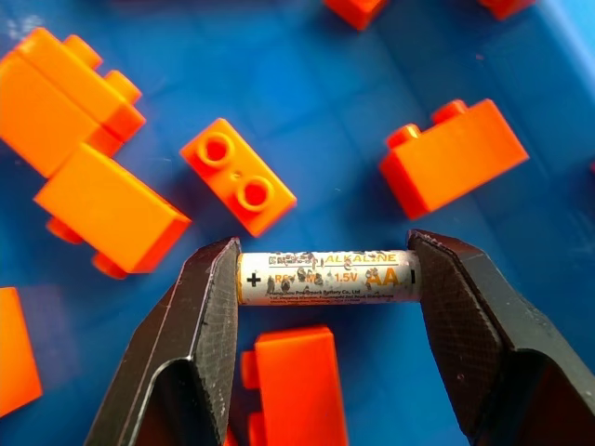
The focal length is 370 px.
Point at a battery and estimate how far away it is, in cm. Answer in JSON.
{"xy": [325, 278], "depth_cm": 9.5}
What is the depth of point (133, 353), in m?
0.061
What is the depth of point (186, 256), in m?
0.110
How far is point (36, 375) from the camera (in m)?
0.102
